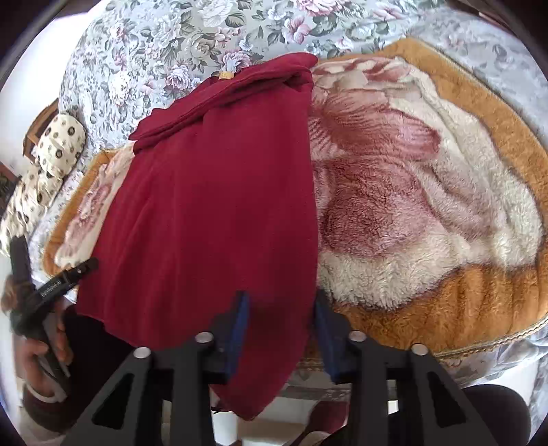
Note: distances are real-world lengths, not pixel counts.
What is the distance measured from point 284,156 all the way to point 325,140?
4.1 centimetres

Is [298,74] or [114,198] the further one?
[114,198]

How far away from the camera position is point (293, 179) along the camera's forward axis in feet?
0.465

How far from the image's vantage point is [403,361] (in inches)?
2.39

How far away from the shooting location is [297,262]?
122 millimetres

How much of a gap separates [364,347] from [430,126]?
18.8 centimetres

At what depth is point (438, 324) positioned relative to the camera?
0.088m

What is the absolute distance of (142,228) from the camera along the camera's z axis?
0.632 feet

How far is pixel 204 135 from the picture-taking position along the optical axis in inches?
8.53

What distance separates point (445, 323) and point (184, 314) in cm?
17.2

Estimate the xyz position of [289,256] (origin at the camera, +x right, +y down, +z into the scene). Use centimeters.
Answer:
(0.8, 0.8, 12.4)

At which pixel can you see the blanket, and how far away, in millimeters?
(427,205), 108 millimeters

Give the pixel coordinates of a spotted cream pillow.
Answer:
[51,154]

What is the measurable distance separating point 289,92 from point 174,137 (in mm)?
197

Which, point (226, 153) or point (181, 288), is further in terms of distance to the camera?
point (226, 153)

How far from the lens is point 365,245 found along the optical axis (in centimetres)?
11.6

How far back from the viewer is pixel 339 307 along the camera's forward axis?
0.378 feet

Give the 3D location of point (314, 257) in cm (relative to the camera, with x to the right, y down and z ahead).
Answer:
(2.2, 0.8, 11.9)

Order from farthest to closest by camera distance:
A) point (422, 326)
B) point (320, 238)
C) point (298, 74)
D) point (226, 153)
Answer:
point (298, 74) → point (226, 153) → point (320, 238) → point (422, 326)
